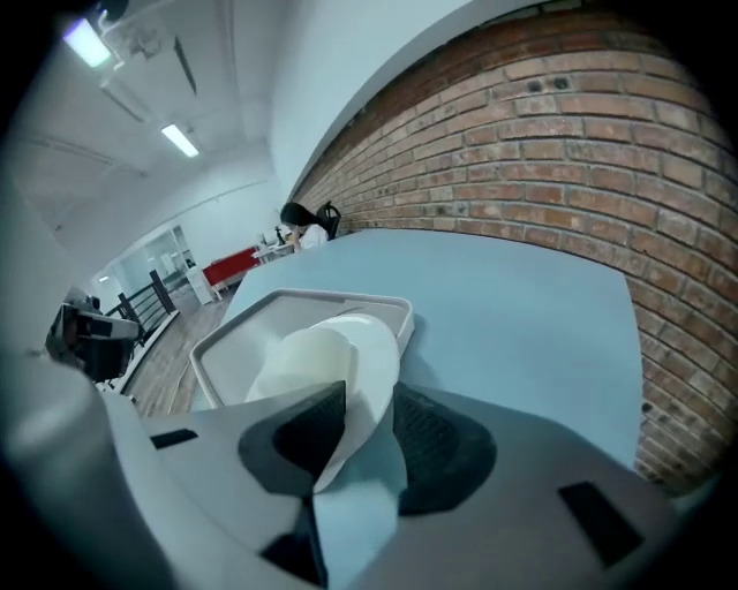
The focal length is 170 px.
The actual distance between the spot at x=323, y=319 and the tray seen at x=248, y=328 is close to 6.0 inches.
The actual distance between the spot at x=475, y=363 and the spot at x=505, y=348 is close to 1.7 inches.
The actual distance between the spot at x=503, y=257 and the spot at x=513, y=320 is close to 9.8 inches.
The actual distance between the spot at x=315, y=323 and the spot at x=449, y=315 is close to 7.5 inches.
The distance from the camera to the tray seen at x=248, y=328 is 10.8 inches.
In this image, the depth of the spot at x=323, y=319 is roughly 9.8 inches.
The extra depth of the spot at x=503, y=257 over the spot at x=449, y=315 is 4.9 inches.
